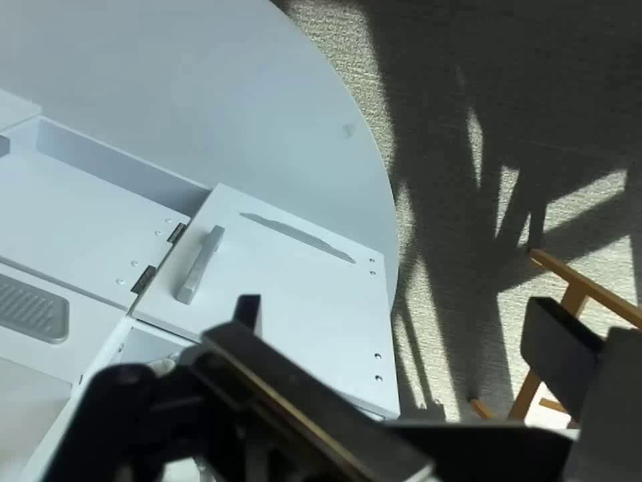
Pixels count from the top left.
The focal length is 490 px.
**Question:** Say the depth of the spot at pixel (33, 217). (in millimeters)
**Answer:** It's 451 millimeters away.

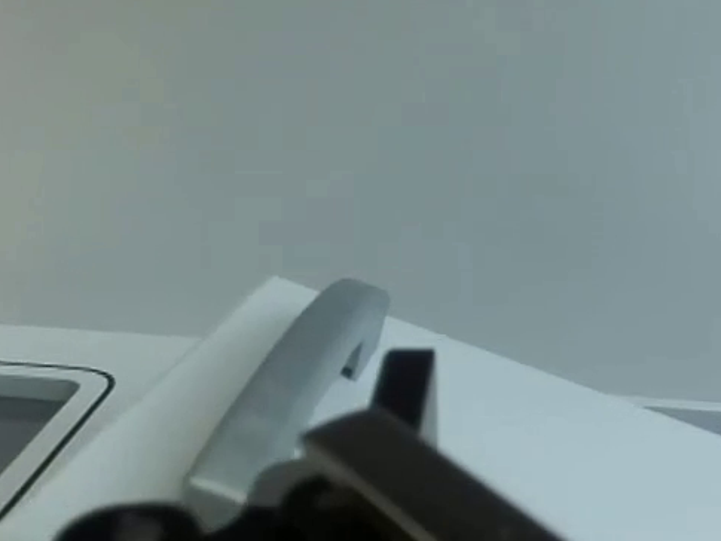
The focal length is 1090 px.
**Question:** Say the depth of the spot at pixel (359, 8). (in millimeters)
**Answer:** It's 488 millimeters away.

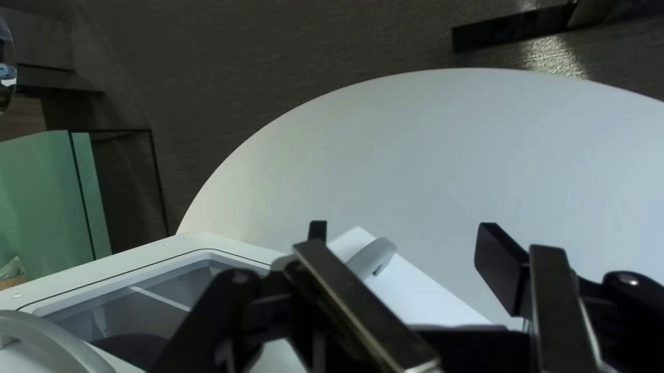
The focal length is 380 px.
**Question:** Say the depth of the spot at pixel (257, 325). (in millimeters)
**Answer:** It's 108 millimeters away.

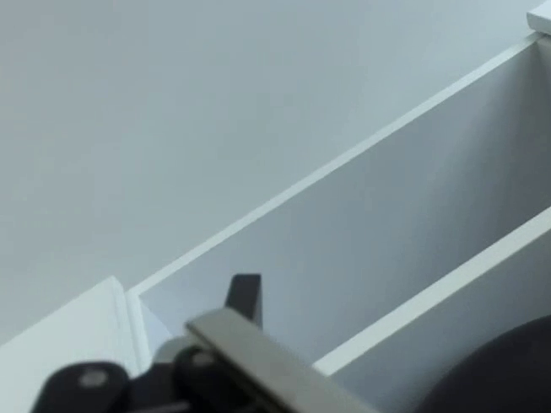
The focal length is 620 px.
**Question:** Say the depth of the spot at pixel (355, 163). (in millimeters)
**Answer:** It's 312 millimeters away.

